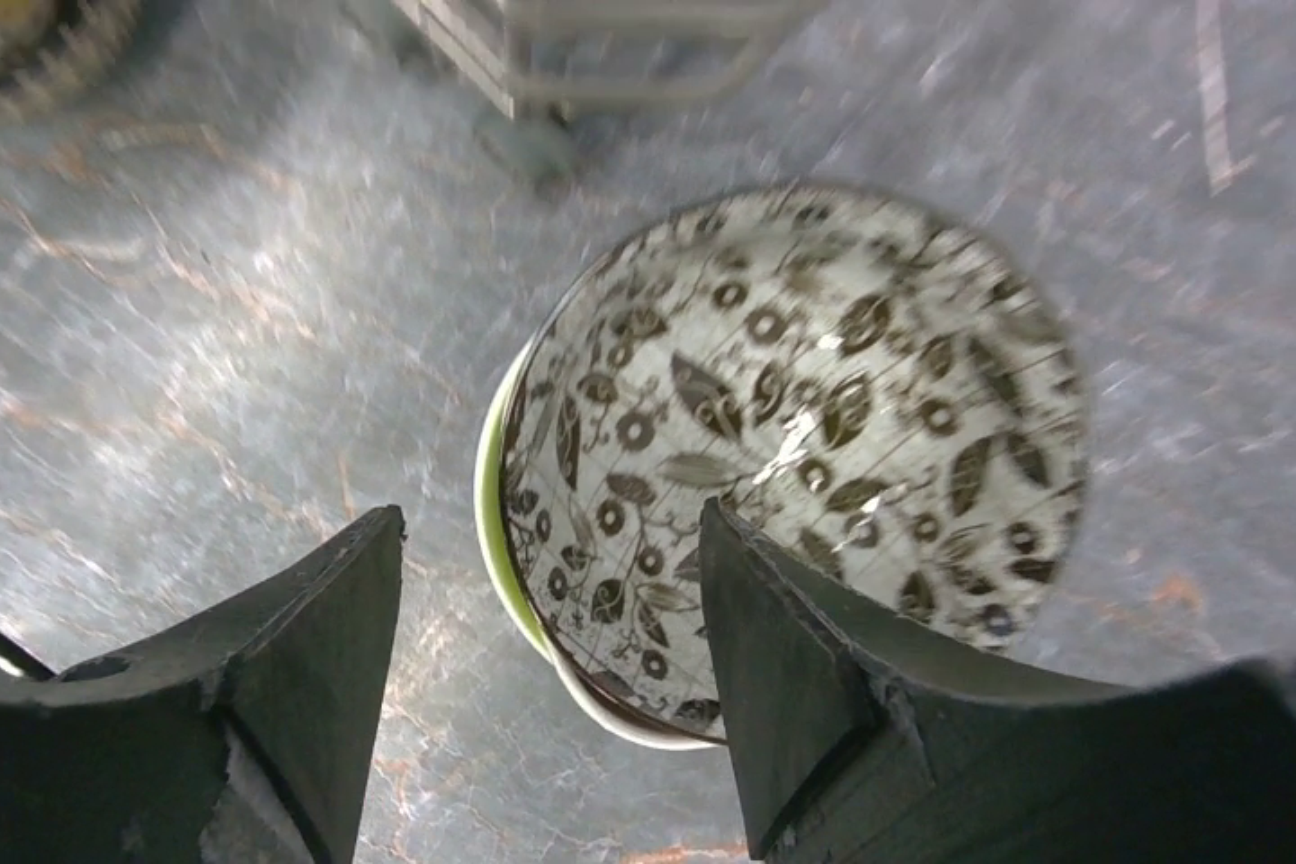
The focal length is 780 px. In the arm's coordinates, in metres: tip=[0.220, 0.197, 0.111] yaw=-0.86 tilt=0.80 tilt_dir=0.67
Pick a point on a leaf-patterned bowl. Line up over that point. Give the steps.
Leaf-patterned bowl: pixel (801, 364)
Where the gripper would land: (547, 503)
Gap right in the picture ≈ 0.063 m
Gap up in the picture ≈ 0.030 m
Picture right, in the arm's axes = (cos(yaw), sin(yaw)) = (cos(-0.86), sin(-0.86)) = (0.652, -0.758)
Picture up, in the arm's axes = (-sin(yaw), cos(yaw)) = (0.758, 0.652)
Move = gap right × picture right + gap up × picture up = 0.063 × (0.652, -0.758) + 0.030 × (0.758, 0.652) = (0.064, -0.028) m
Target = tip + move = (0.220, 0.197) + (0.064, -0.028) = (0.284, 0.169) m
Distance to move = √(0.064² + (-0.028)²) = 0.070 m
Lined up before the move (within 0.02 m)? 0.070 ≥ 0.02, so no
